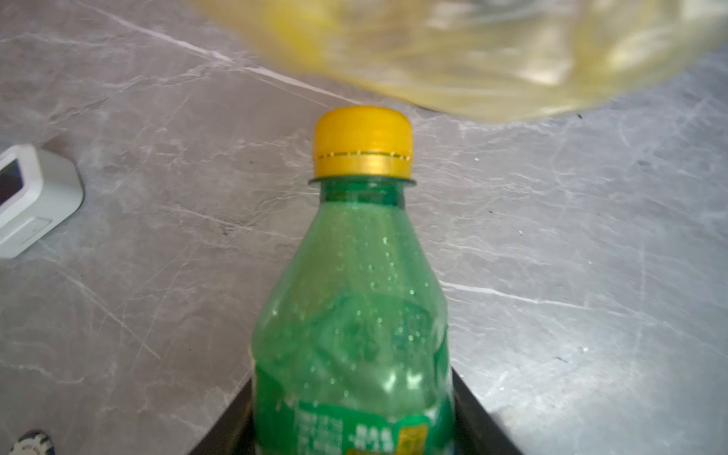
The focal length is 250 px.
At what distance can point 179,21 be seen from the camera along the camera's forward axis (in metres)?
0.23

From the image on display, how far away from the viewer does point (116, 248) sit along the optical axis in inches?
8.07

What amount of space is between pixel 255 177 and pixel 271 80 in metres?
0.08

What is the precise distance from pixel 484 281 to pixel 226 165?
0.20m

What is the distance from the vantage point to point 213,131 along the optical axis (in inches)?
8.22

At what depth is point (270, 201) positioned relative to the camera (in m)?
0.19

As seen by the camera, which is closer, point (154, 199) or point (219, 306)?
point (219, 306)

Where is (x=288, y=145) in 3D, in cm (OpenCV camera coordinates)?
(-5.1, -5.5, 19.6)

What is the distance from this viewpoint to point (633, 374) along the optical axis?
14.1 centimetres

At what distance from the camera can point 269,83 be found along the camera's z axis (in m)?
0.21

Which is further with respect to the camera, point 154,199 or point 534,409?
point 154,199

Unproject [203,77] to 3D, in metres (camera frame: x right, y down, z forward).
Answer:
(-0.131, -0.117, 0.219)

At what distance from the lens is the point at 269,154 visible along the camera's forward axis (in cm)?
19.7

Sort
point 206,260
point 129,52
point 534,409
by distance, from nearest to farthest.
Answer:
point 534,409 → point 206,260 → point 129,52

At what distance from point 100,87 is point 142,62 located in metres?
0.05

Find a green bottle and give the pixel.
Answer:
(354, 307)

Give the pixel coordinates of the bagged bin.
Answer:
(492, 59)

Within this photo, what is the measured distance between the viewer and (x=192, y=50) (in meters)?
0.23

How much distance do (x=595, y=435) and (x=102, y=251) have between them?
35.3 cm
